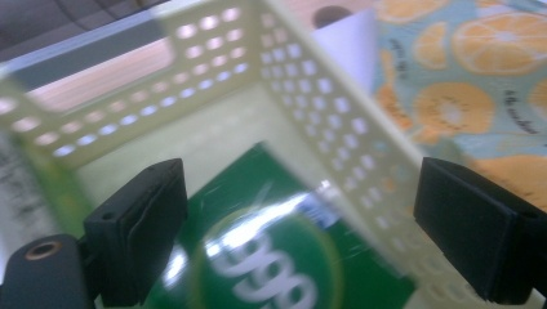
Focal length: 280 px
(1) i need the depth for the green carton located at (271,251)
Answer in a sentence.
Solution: I'd estimate 10.6 centimetres.
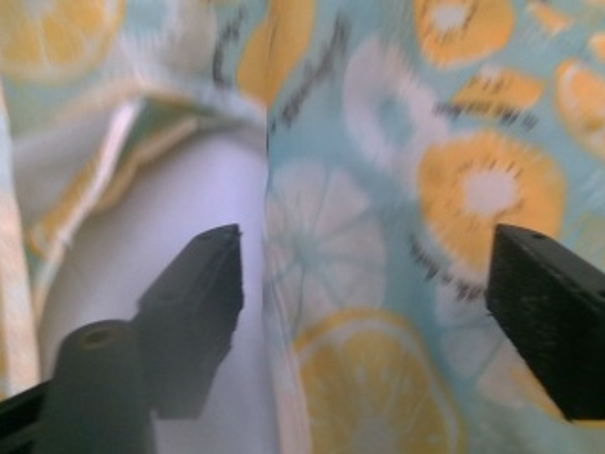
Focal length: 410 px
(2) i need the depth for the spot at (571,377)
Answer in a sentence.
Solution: I'd estimate 6.8 centimetres.
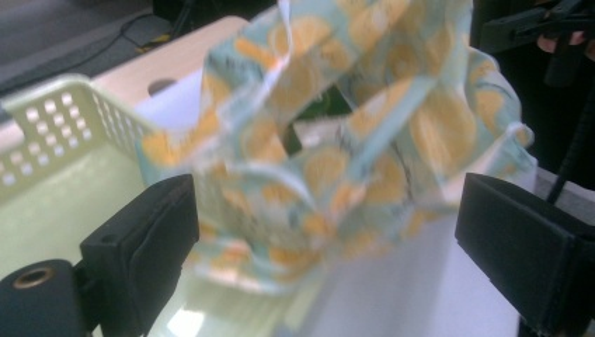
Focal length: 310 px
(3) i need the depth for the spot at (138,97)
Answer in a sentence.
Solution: I'd estimate 42.5 centimetres.
